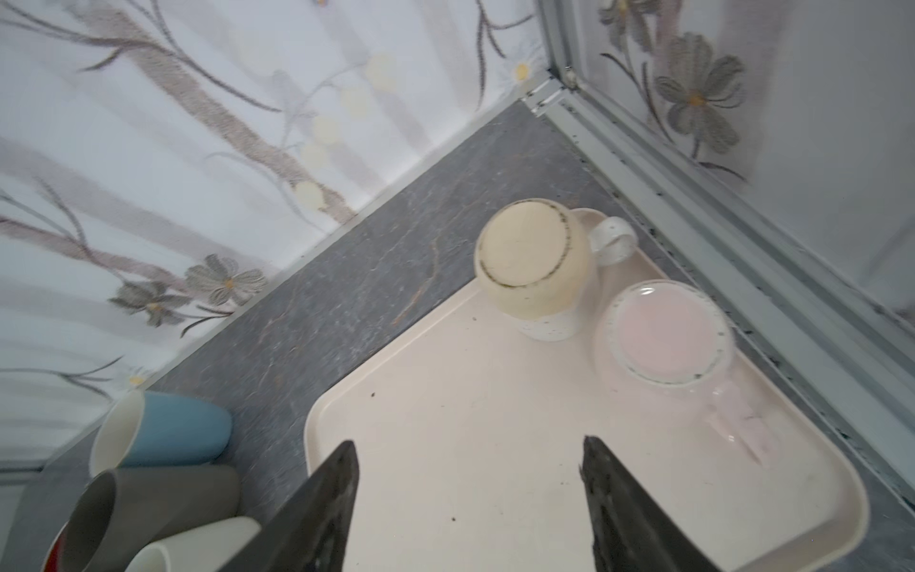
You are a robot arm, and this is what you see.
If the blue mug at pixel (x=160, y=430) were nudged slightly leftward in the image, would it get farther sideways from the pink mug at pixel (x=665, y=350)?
yes
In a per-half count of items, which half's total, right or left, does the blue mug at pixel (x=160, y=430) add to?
left
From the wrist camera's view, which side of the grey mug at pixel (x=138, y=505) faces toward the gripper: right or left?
right
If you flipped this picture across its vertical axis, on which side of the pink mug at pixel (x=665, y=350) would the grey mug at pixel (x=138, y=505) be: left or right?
right
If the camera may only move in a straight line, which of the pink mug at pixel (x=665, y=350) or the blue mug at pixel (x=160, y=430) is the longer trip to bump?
the blue mug
